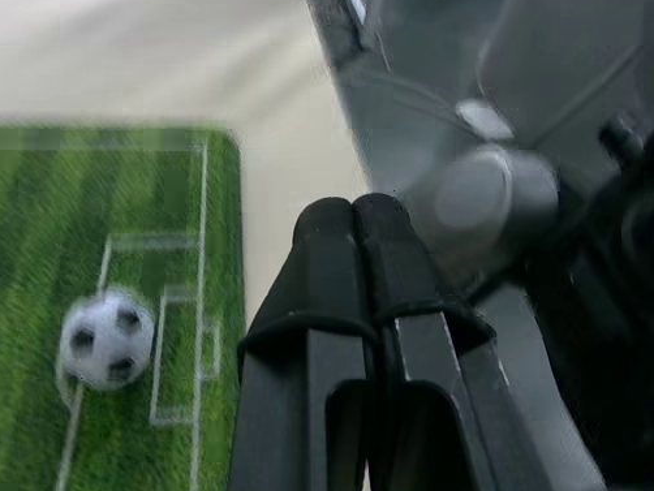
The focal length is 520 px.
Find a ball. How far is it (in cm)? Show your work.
Position in the image: (104, 337)
Opposite edges: (61, 331), (150, 345)
Apparent size = sqrt((150 - 61)**2 + (345 - 331)**2) = 90 px
Real size ~ 2.3 cm
Depth = focal length * real size / apparent size = 520 * 2.3 / 90 = 13.3 cm
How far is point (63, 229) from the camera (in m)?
0.168
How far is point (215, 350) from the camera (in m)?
0.141
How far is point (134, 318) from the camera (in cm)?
13.9
